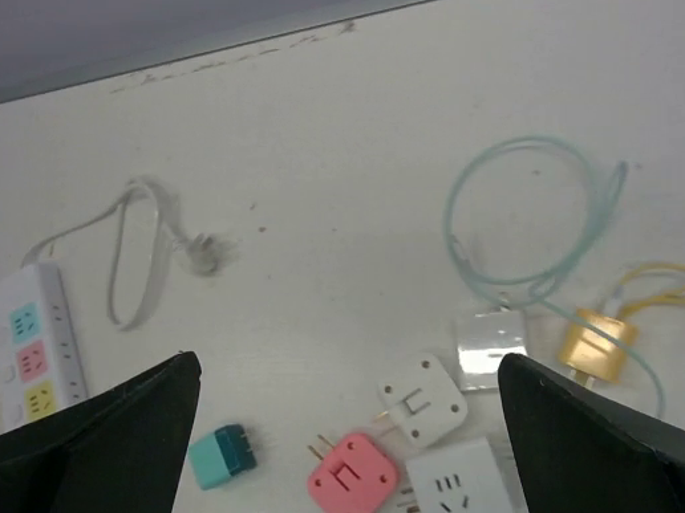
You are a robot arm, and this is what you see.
- If I poke the left side of the pink adapter, as seen in the image, does it move closer to the power strip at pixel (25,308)?
= no
- In image coordinates where y increases downward, which object has the bigger y value: the power strip or the pink adapter?
= the pink adapter
- If the pink adapter is towed to the right on screen, is it being pulled toward the power strip?
= no
